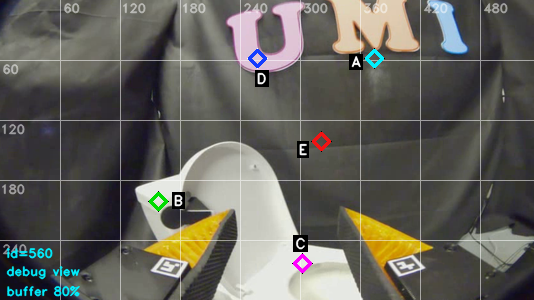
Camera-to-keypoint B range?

Roughly 33.5 cm.

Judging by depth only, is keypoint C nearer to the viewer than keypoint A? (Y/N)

Y.

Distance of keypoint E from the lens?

Somewhere near 72.4 cm.

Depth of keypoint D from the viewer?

Roughly 70.2 cm.

